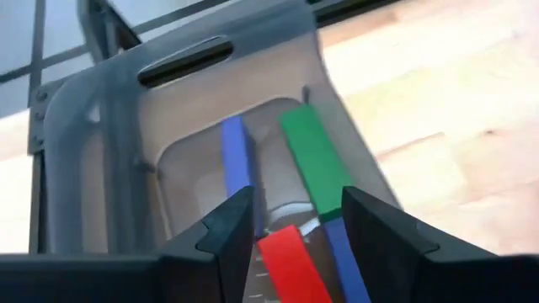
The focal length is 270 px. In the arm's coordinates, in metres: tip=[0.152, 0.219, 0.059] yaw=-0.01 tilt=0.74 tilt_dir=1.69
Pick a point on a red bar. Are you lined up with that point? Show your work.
Red bar: pixel (290, 265)
Where the gripper would land if lowered vertically: (300, 224)
Error right in the picture ≈ -0.007 m
Error up in the picture ≈ -0.024 m
Picture right, in the arm's axes = (cos(yaw), sin(yaw)) = (cos(-0.01), sin(-0.01)) = (1.000, -0.010)
Picture up, in the arm's axes = (-sin(yaw), cos(yaw)) = (0.010, 1.000)
Move = error right × picture right + error up × picture up = -0.007 × (1.000, -0.010) + (-0.024) × (0.010, 1.000) = (-0.007, -0.024) m
Goal = tip + move = (0.152, 0.219) + (-0.007, -0.024) = (0.145, 0.195) m
Length of the move = √((-0.007)² + (-0.024)²) = 0.025 m
Lined up (within 0.02 m)? 0.025 ≥ 0.02, so no
